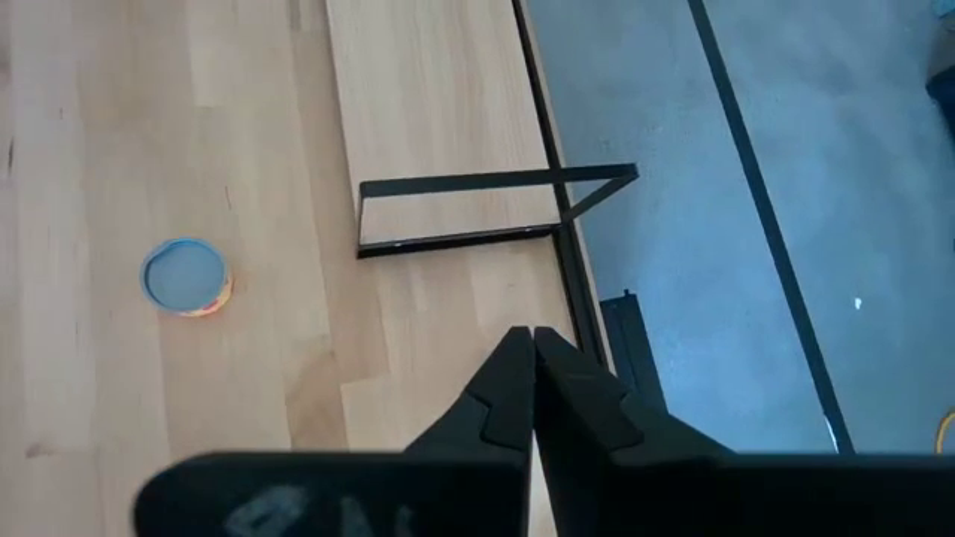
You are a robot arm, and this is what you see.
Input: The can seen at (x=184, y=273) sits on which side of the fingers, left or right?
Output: Should be left.
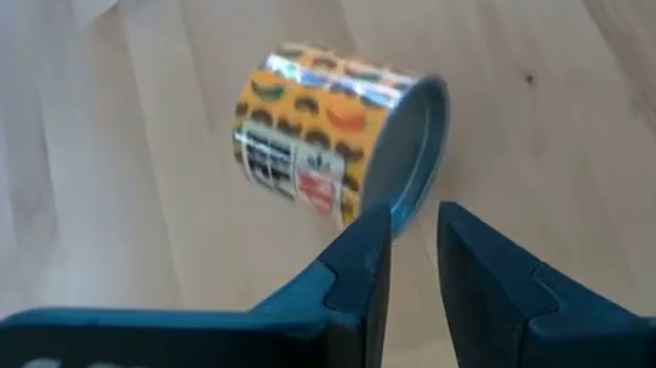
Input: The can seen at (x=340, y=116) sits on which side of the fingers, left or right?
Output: Should be left.
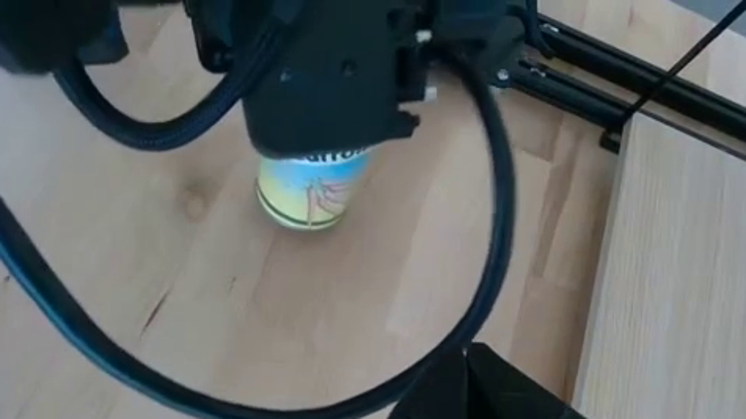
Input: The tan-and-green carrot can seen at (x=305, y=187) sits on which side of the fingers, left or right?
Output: Should be left.
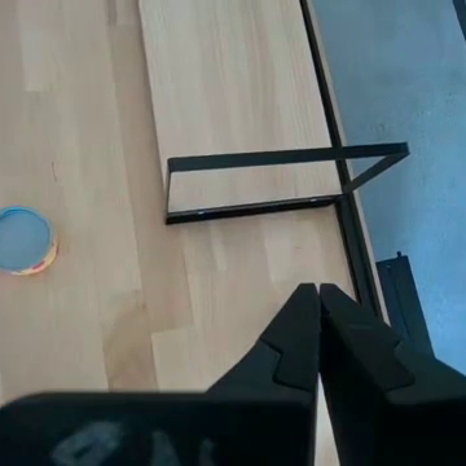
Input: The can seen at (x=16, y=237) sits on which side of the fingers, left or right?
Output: Should be left.
